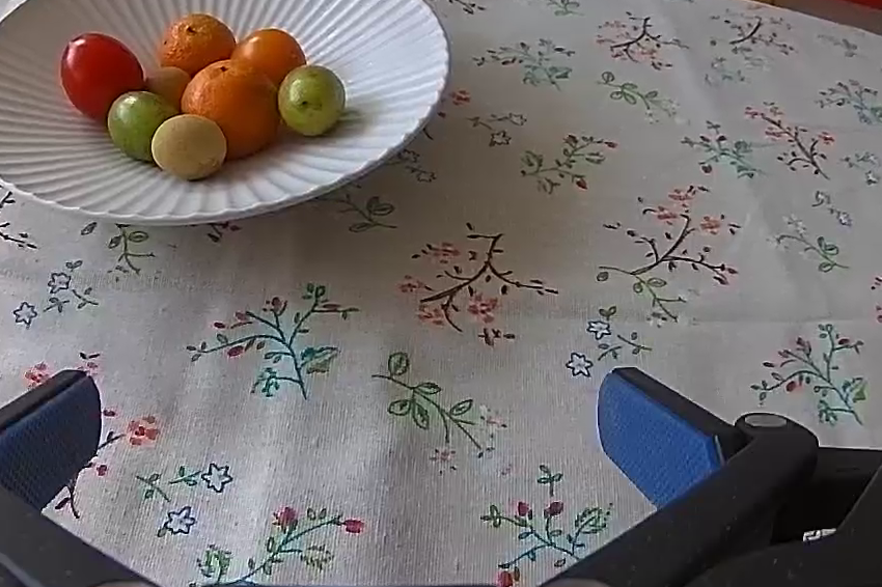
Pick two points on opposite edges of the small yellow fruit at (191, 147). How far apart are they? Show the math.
Actual span ≈ 2.9 cm
Edge pixels: (150, 147), (226, 147)
Span in the image = 226 − 150 = 76 px
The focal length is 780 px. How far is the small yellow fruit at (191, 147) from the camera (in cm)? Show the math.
Distance from the camera = focal length × actual span / span in the image = 780 × 2.9 / 76 = 29.8 cm
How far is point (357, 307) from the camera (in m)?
0.27
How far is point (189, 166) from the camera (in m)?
0.28
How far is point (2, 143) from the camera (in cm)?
28.4
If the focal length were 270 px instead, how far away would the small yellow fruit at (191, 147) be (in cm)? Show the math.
Distance from the camera = focal length × actual span / span in the image = 270 × 2.9 / 76 = 10.3 cm
